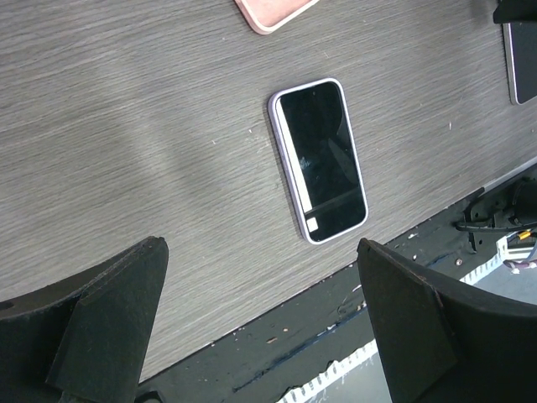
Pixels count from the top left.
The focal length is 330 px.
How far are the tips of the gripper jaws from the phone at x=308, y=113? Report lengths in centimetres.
18.7cm.
